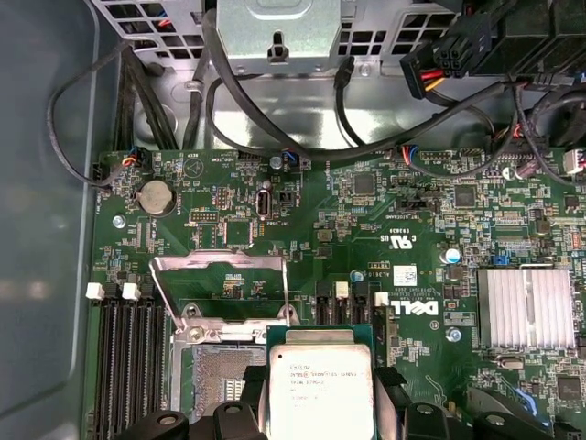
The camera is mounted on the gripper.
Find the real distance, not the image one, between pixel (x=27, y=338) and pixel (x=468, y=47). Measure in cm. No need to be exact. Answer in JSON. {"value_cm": 23}
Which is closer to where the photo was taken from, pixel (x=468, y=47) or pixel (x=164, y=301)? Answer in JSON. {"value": "pixel (x=468, y=47)"}
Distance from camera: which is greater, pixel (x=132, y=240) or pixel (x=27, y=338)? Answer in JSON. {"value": "pixel (x=132, y=240)"}
